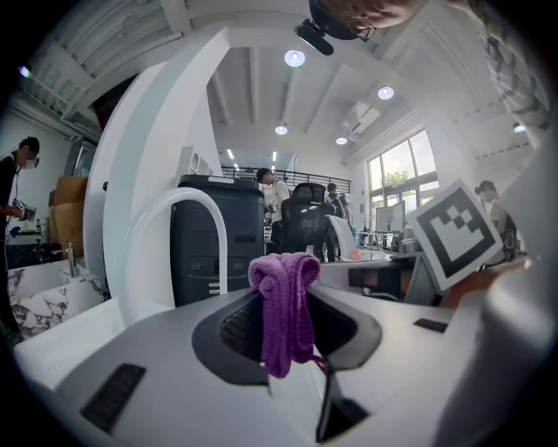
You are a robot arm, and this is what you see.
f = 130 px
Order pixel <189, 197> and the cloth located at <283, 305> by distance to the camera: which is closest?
It's the cloth located at <283, 305>.
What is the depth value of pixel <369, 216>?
Estimated at 520.8 cm.
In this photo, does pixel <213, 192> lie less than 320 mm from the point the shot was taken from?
no
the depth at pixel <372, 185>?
Close to 514.5 cm.
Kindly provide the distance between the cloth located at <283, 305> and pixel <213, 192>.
roughly 70.1 cm
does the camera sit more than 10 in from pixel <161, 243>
yes
